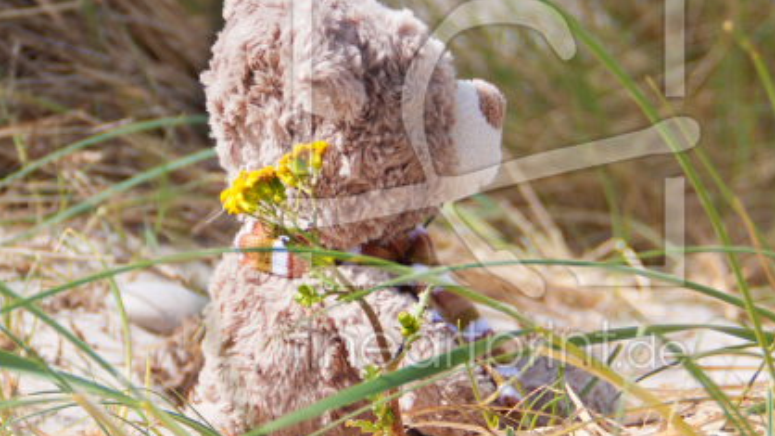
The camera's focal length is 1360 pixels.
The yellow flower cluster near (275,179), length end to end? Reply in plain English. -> The estimate for the length of the yellow flower cluster near (275,179) is 5.1 centimetres.
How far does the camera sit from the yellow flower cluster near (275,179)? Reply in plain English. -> In this image, the depth of the yellow flower cluster near (275,179) is roughly 59.6 centimetres.
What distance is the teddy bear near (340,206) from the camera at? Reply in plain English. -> In camera coordinates, the teddy bear near (340,206) has a depth of 69.4 centimetres.
